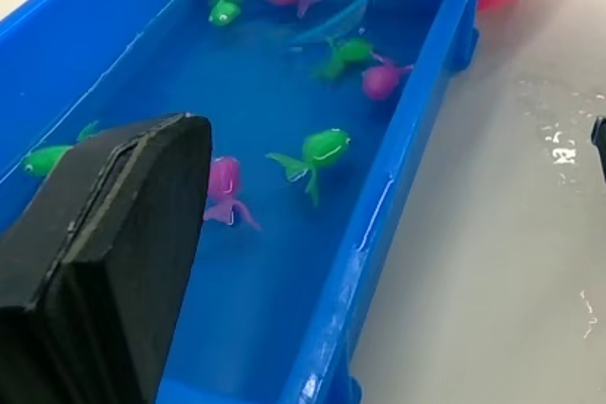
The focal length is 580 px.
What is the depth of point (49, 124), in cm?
28.0
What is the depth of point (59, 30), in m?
0.274
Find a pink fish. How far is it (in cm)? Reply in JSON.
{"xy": [223, 185], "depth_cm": 25.3}
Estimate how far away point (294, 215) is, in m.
0.248
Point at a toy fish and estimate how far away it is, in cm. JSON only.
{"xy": [322, 149], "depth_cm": 26.1}
